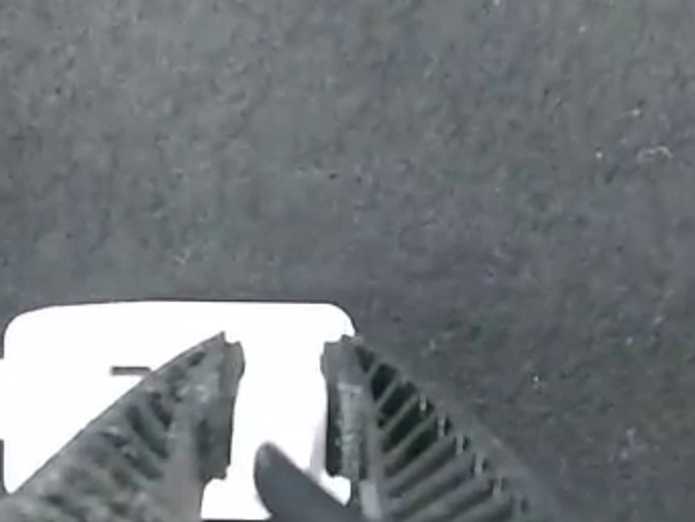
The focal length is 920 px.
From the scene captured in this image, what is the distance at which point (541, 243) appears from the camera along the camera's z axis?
143 millimetres

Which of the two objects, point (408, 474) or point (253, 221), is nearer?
point (408, 474)

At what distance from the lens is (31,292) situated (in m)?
0.147

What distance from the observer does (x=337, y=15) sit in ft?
0.465

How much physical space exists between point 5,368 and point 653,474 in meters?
0.099

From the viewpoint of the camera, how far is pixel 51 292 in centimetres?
14.7

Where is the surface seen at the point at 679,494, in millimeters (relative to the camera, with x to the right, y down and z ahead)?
(51, 36, 145)

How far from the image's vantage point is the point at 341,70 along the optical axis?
142 mm

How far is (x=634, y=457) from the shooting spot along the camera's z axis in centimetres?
14.5

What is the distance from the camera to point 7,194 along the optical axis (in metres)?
0.146

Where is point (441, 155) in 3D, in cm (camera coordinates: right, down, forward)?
(1.4, -1.6, 14.2)

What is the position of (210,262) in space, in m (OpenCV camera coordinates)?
(-0.022, 0.000, 0.145)

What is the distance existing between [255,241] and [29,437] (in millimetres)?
44

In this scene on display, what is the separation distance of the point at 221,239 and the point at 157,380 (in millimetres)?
35

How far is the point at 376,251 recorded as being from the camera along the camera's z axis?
0.472ft

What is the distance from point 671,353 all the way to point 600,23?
5.1cm

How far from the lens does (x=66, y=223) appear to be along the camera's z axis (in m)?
0.146

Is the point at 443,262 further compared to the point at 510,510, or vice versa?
the point at 443,262

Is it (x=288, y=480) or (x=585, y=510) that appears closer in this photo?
(x=288, y=480)
